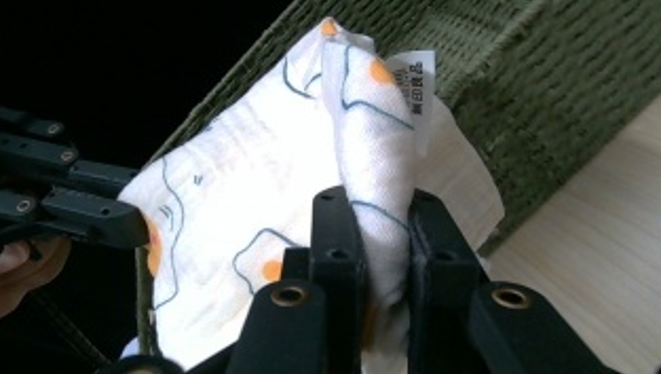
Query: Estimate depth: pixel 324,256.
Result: 78 mm
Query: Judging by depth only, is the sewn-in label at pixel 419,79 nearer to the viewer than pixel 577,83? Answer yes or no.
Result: Yes
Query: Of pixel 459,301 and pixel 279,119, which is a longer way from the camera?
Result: Pixel 279,119
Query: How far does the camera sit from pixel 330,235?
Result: 85 mm
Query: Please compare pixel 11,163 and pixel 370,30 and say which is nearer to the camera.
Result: Pixel 11,163
